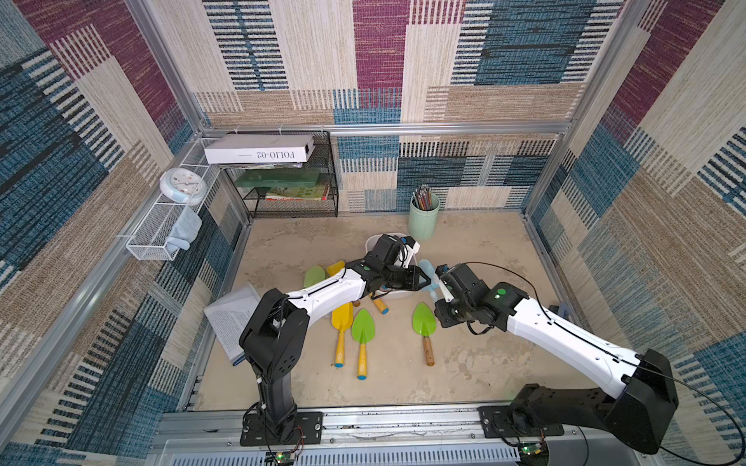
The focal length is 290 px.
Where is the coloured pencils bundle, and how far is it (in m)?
(422, 195), 1.047 m
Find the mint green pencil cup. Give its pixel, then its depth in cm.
(422, 222), 108.0 cm
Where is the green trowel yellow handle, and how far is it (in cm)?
(363, 328), 91.8 cm
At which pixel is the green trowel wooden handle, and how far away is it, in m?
(423, 322), 0.924 m
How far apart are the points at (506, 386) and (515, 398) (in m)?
0.130
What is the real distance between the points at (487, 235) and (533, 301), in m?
0.649
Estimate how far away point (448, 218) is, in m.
1.221
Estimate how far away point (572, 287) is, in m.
1.018
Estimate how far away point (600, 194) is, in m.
0.870
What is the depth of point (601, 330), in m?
0.887
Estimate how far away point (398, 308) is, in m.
0.954
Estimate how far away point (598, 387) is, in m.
0.451
